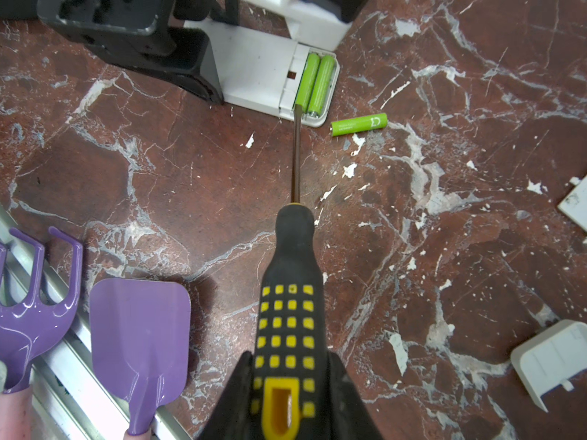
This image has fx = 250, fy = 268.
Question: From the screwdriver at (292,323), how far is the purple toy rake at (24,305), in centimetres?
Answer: The distance of the screwdriver at (292,323) from the purple toy rake at (24,305) is about 23.5cm.

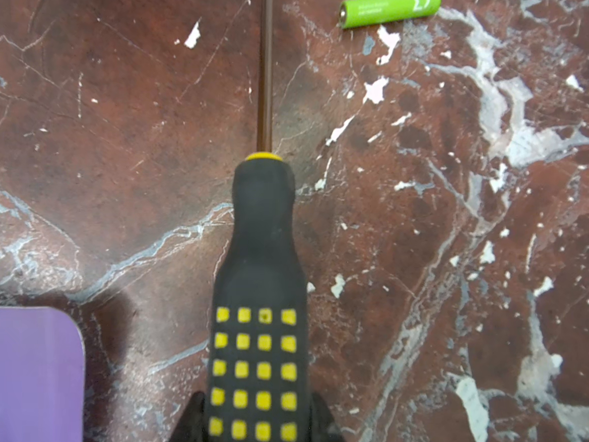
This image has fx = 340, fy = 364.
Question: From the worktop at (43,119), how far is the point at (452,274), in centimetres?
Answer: The distance of the worktop at (43,119) from the point at (452,274) is about 18.3cm.

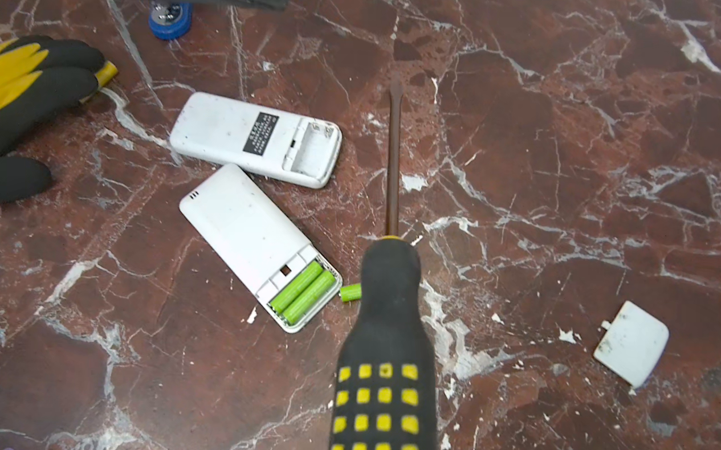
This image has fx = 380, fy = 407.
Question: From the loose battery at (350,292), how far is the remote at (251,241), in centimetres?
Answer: The distance of the loose battery at (350,292) from the remote at (251,241) is about 8.0cm.

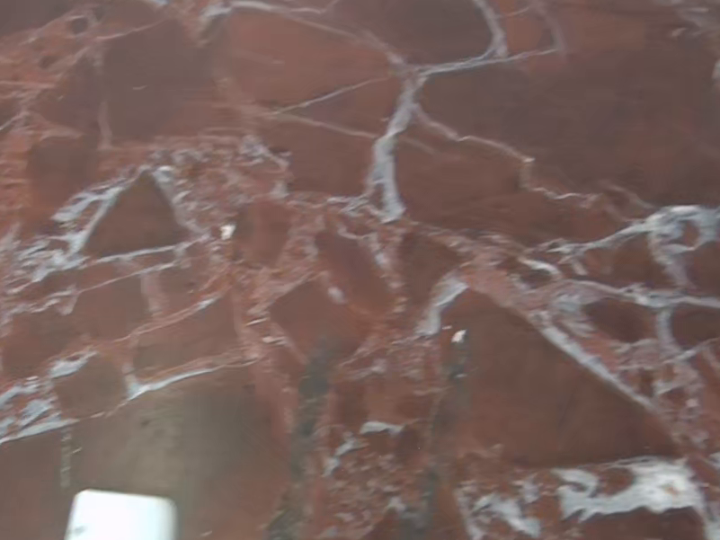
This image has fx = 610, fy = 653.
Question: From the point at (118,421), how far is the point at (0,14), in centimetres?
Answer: The distance of the point at (118,421) from the point at (0,14) is about 21.0cm.

